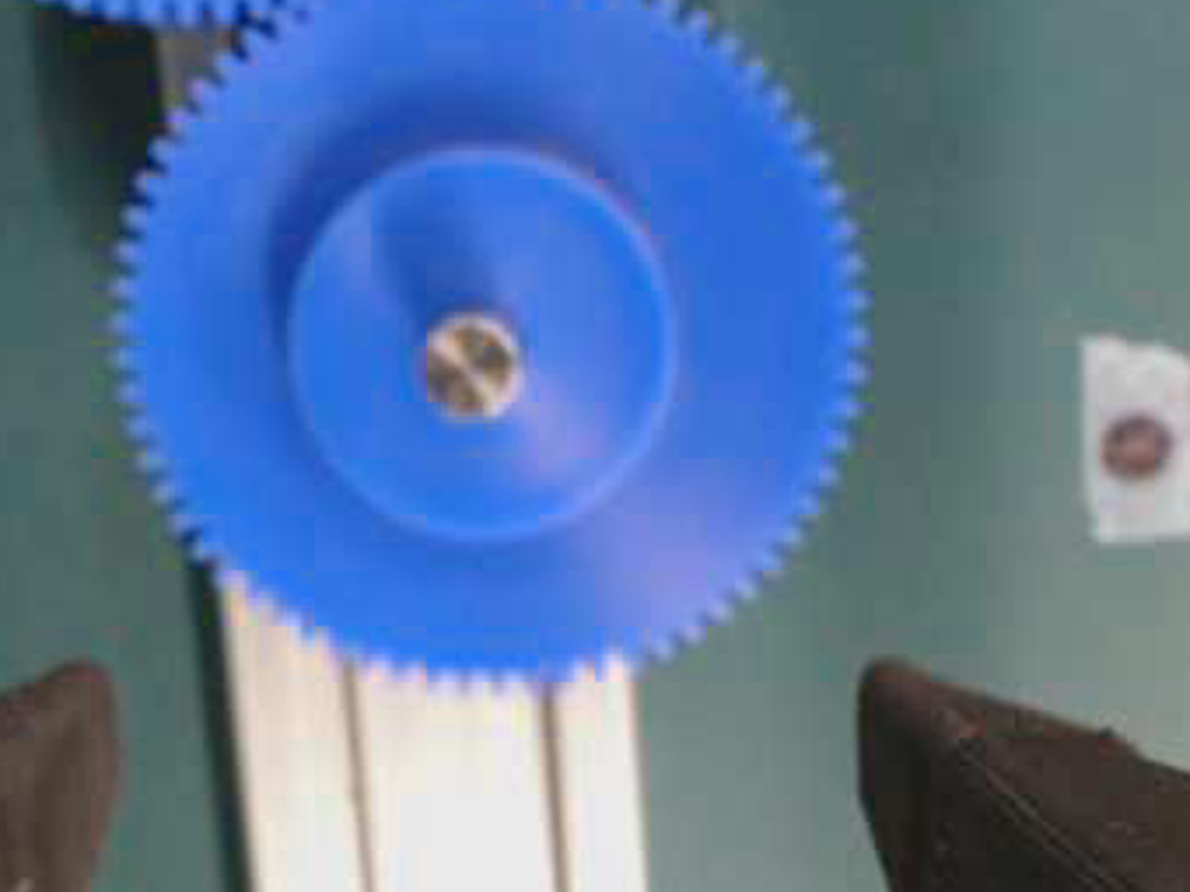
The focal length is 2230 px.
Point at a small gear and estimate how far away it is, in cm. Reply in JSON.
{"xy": [491, 278], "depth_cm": 28.8}
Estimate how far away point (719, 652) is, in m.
0.368
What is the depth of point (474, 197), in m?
0.287
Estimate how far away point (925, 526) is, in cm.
36.1
